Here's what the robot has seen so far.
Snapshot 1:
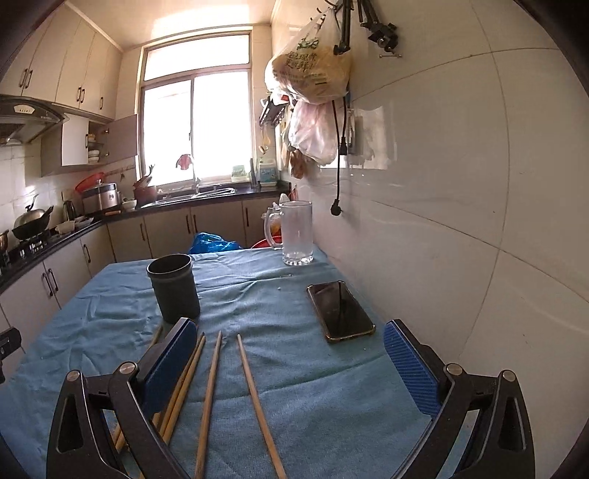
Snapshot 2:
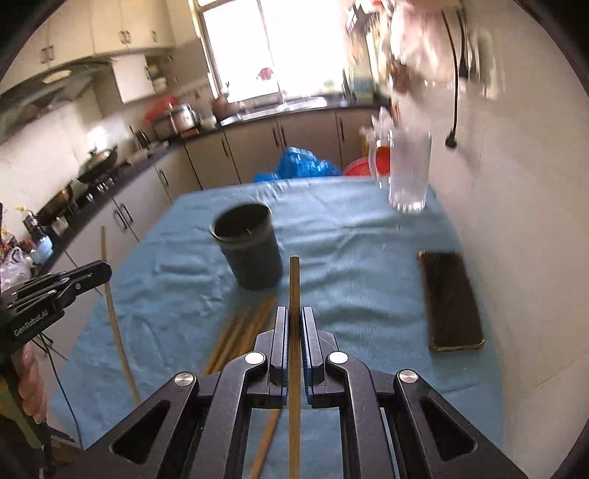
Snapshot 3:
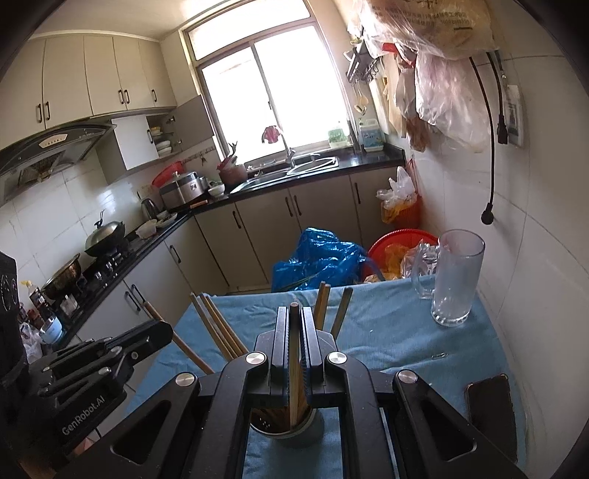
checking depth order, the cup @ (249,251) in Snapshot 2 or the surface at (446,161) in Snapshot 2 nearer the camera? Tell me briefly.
It looks like the cup @ (249,251) in Snapshot 2 is nearer.
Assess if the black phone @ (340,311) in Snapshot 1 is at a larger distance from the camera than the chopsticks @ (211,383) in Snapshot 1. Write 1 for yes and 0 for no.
1
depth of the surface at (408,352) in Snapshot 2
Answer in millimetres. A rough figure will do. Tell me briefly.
Somewhere near 217 mm.
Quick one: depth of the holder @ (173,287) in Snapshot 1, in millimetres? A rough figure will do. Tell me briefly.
Maybe 321 mm.
